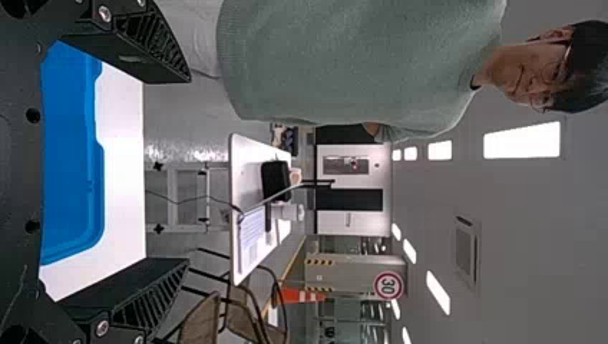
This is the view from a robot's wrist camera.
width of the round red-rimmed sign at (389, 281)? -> 1.5 ft
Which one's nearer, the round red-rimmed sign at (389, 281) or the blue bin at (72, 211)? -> the blue bin
